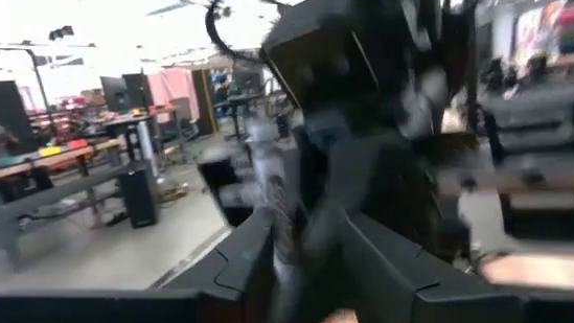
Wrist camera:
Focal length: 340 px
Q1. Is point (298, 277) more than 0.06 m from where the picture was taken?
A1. yes

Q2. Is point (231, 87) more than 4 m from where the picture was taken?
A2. yes

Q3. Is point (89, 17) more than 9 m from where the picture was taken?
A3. no

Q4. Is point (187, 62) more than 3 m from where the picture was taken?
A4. yes

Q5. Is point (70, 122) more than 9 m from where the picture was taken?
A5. no

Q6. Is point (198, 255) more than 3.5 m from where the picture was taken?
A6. no

